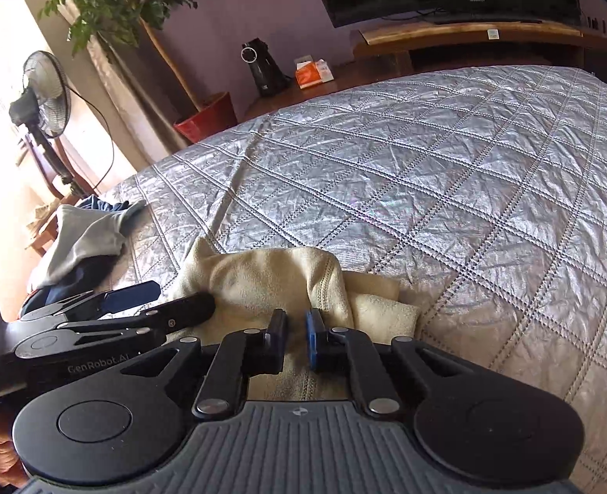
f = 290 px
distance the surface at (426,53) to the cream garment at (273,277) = 96.7 cm
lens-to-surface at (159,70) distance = 113.3 cm
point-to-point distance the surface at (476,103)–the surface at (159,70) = 144.9 cm
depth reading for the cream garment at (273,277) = 16.0 cm
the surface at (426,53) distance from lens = 73.6 cm
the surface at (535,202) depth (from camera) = 17.3 cm
